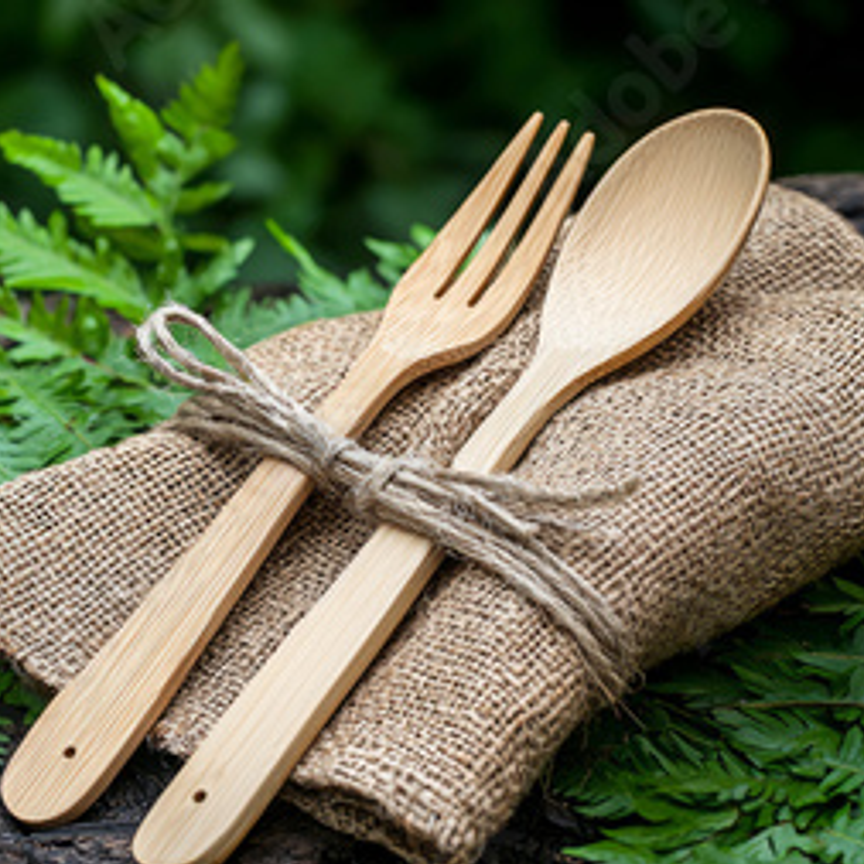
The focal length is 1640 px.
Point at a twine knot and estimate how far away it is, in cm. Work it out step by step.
Pixel: (401, 486)
Opposite edges: (138, 332), (630, 650)
Size in pixels = √((630 - 138)² + (650 - 332)²) = 586 px
Actual size ≈ 10.4 cm
Depth = focal length × actual size / size in pixels = 1640 × 10.4 / 586 = 29.1 cm
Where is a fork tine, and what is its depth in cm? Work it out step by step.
Pixel: (466, 220)
Opposite edges: (411, 295), (541, 117)
Size in pixels = √((541 - 411)² + (295 - 117)²) = 220 px
Actual size ≈ 4.6 cm
Depth = focal length × actual size / size in pixels = 1640 × 4.6 / 220 = 34.3 cm
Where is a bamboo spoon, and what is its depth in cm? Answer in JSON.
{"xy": [578, 343], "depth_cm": 32.3}
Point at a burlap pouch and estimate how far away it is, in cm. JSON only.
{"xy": [671, 558], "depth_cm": 28.7}
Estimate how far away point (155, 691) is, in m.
0.289
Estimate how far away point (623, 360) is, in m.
0.322
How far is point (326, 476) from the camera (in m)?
0.308
